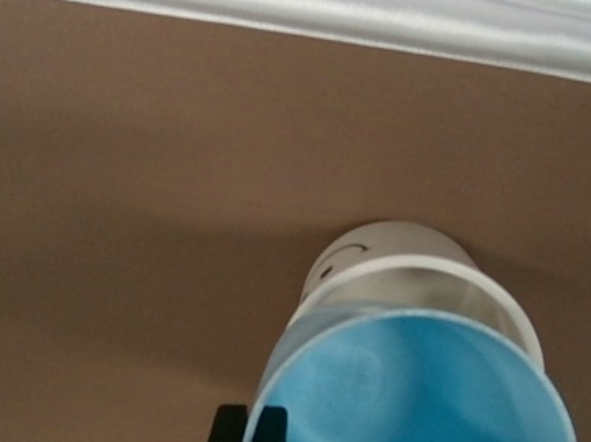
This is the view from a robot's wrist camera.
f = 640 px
From this vantage point, how far off is the spot at pixel (510, 347)? I need it in cm. Around 15.3 cm.
camera to the spot at pixel (373, 208) distance pls
I need it in cm. 29.8 cm from the camera.
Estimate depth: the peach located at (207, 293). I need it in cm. The camera can't see the peach from here.
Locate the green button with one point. I can't spot any green button.
Which object, the spot at pixel (118, 249) or the blue cup located at (434, 436), has more distance to the camera? It's the spot at pixel (118, 249).
